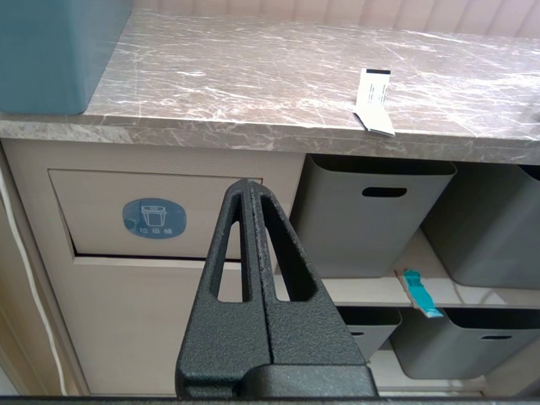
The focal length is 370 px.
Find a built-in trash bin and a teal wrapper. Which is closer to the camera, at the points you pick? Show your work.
Built-in trash bin: at (154, 217), depth ≈ 59.6 cm
Teal wrapper: at (417, 284), depth ≈ 80.7 cm
Depths: 59.6 < 80.7
Closer: built-in trash bin
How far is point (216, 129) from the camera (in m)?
0.44
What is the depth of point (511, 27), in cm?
85.6
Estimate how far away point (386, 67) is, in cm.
63.4
